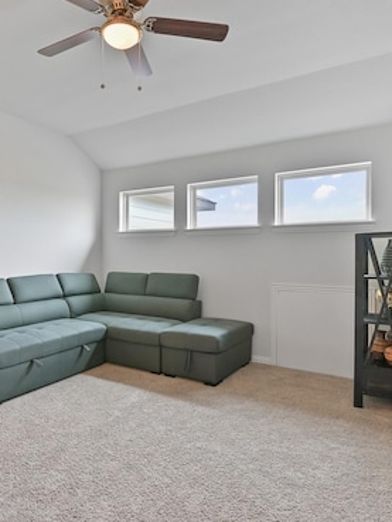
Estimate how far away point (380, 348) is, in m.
2.914
